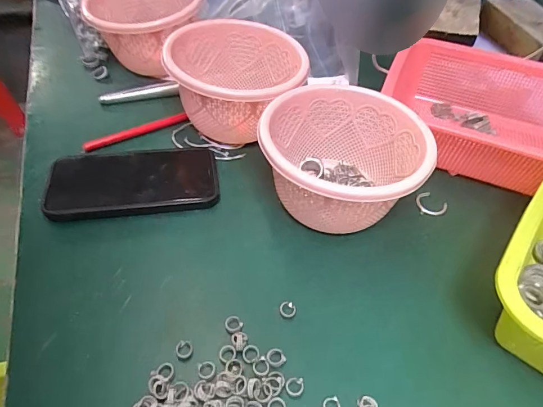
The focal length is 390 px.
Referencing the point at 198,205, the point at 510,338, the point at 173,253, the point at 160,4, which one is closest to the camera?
the point at 510,338

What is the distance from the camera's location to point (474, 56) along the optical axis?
18.74 inches

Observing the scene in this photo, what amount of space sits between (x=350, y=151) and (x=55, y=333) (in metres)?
0.32

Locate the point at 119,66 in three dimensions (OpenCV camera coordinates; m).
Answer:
(-0.205, -0.185, 0.523)

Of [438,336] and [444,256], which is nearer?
[438,336]

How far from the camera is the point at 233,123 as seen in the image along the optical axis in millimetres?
394

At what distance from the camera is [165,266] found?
0.33 m

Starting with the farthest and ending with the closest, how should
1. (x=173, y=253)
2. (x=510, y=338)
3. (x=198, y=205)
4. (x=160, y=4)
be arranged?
(x=160, y=4)
(x=198, y=205)
(x=173, y=253)
(x=510, y=338)

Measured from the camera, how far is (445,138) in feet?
1.27

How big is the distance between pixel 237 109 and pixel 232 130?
0.03 m

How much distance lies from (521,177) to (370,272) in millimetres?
199

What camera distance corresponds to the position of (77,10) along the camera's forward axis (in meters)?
0.53

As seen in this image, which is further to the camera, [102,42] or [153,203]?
[102,42]

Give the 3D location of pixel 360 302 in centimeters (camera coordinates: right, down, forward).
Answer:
(7.4, 8.2, 32.2)

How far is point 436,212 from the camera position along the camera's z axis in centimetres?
39.5

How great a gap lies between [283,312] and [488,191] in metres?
0.27

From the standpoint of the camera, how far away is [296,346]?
294mm

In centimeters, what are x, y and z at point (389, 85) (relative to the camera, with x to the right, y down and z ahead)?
(13.6, -13.7, 45.1)

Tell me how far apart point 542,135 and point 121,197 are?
1.720 feet

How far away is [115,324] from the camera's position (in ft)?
0.96

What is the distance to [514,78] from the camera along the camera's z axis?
1.593ft

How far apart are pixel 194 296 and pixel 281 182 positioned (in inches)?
4.73

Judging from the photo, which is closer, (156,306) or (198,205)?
(156,306)
